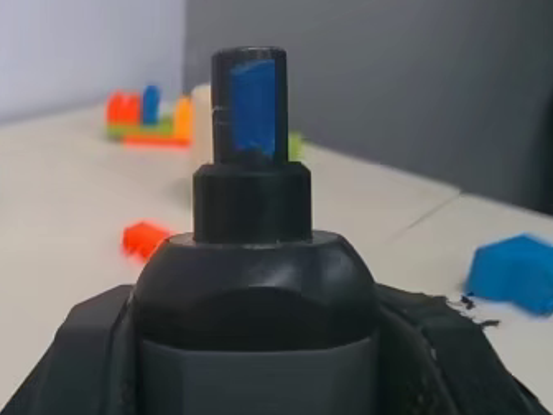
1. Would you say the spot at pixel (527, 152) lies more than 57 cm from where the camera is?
Yes.
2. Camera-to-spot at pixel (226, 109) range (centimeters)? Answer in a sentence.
From the lens, the spot at pixel (226, 109) is about 7.9 cm away.
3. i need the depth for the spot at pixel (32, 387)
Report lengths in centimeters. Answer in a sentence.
From where the picture was taken, the spot at pixel (32, 387) is about 7.0 cm away.
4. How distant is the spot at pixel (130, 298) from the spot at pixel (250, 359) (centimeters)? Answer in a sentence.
The segment joining the spot at pixel (250, 359) and the spot at pixel (130, 298) has a length of 2.3 cm.
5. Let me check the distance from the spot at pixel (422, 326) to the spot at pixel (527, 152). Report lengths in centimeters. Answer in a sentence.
The 3D distance between the spot at pixel (422, 326) and the spot at pixel (527, 152) comes to 93.2 cm.
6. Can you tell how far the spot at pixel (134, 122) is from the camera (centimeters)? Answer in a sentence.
In this image, the depth of the spot at pixel (134, 122) is roughly 64.6 cm.
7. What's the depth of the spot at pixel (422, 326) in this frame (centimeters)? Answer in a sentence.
The distance from the camera to the spot at pixel (422, 326) is 8.0 cm.
